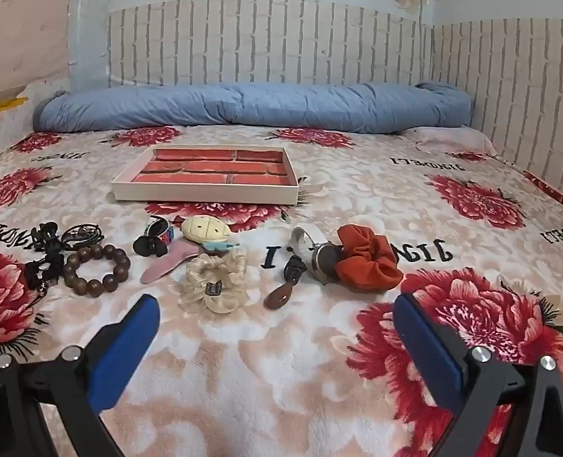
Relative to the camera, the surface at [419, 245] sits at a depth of 0.387 m.
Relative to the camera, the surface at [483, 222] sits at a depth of 0.460 m.
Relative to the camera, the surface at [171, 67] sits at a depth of 1.213 m.
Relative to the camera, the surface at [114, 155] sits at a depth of 0.665 m.
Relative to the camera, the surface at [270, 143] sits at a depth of 0.801 m.
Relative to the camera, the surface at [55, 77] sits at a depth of 0.935 m.
